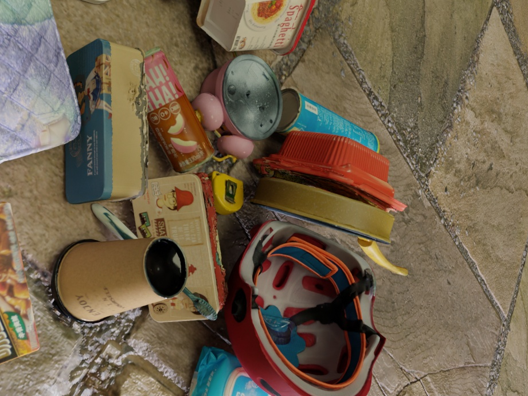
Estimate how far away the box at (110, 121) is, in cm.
57.0
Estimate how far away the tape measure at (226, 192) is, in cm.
71.7
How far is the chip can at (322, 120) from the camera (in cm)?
84.7
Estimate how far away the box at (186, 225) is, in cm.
63.0
